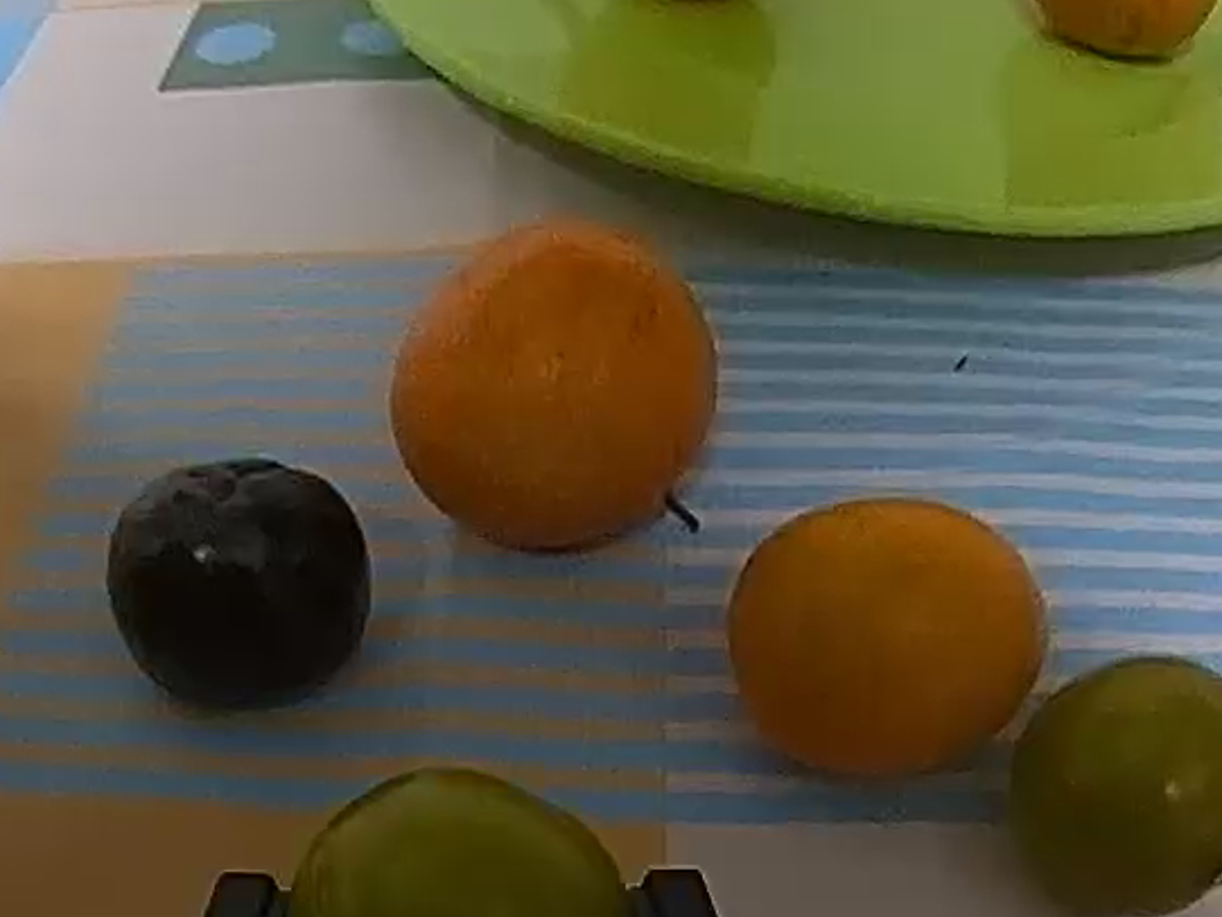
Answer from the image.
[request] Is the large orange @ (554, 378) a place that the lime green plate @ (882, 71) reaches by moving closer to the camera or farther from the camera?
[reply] closer
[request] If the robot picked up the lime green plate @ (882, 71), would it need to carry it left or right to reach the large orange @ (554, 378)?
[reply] left
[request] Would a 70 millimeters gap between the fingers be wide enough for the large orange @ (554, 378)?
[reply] Yes
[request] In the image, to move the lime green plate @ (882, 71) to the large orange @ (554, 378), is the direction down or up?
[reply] down
